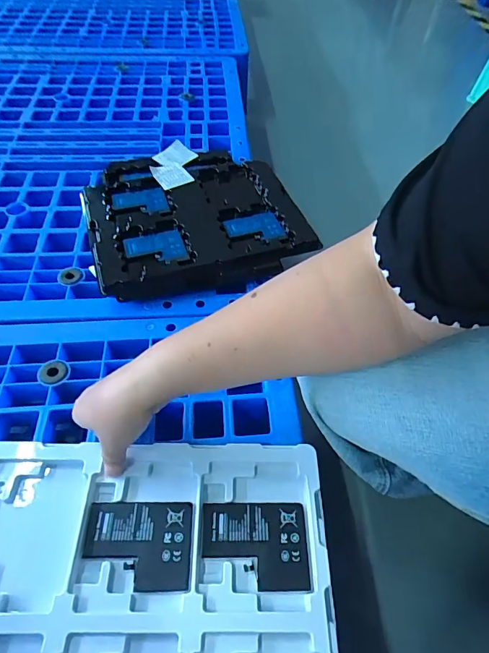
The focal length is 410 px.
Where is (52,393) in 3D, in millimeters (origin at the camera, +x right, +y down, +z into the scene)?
(-209, 73, 447)

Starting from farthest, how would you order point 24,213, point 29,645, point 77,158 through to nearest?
point 77,158 > point 24,213 > point 29,645

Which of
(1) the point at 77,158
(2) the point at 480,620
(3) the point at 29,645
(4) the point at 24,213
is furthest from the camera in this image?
(1) the point at 77,158

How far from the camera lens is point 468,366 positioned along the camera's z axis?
0.307 metres

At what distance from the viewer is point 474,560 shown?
0.510 metres

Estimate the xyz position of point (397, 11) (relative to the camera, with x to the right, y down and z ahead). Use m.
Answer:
(0.800, -1.641, 2.138)

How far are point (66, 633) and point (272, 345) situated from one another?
0.264 m

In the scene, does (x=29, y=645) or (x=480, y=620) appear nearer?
(x=29, y=645)

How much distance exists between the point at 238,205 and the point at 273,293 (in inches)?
13.34

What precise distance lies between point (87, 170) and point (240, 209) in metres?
0.299

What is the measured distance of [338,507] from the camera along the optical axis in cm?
57.4

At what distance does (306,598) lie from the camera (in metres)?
0.329

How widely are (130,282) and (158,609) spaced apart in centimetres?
33.3

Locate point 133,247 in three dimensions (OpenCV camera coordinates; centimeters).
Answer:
(-14.6, -10.4, 54.2)

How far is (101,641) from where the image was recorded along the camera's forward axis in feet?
1.005

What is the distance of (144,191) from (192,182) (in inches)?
2.87

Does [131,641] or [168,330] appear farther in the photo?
[168,330]

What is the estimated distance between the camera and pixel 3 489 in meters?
0.370

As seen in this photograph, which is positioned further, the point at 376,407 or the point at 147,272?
the point at 147,272

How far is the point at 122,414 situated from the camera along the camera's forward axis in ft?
1.024

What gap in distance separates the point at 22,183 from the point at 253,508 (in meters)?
0.621

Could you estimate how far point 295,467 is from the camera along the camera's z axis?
0.392m

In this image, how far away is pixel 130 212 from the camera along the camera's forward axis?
1.915 ft
